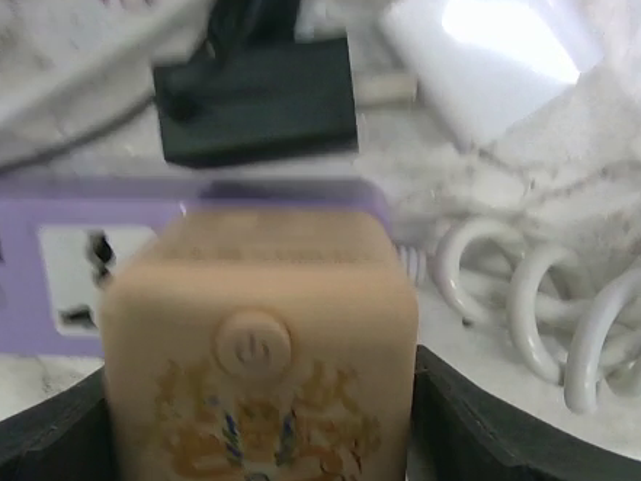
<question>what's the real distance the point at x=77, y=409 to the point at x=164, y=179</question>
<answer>~9.7 cm</answer>
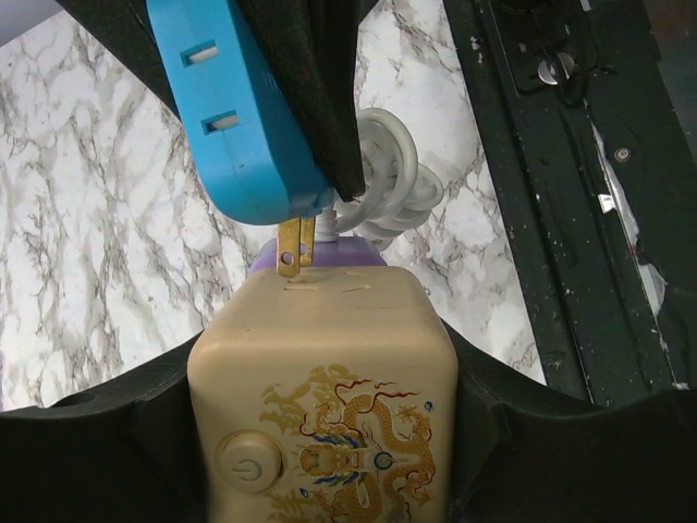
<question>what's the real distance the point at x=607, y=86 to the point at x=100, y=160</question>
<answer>~59.9 cm</answer>
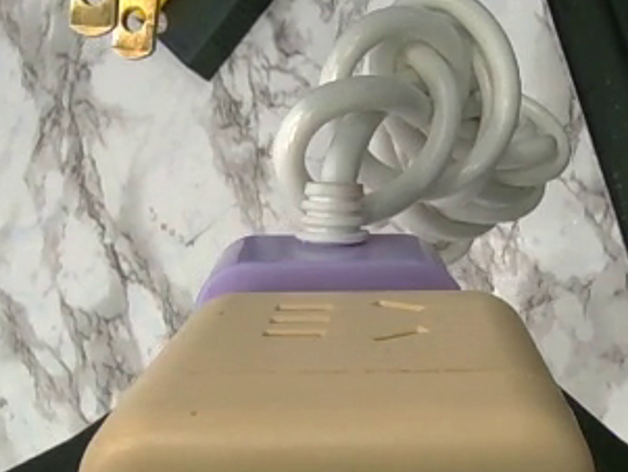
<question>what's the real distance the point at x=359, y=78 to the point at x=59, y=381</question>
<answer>~44.6 cm</answer>
